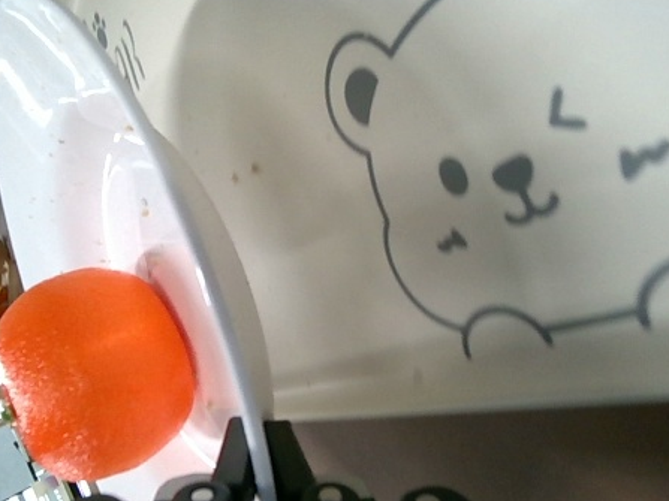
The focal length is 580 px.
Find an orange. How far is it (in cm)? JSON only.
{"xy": [92, 356], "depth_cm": 18.8}
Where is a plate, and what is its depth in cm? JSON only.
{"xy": [99, 192], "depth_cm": 23.3}
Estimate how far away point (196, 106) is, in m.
0.256
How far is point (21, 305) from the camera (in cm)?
19.7
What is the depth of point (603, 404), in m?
0.141
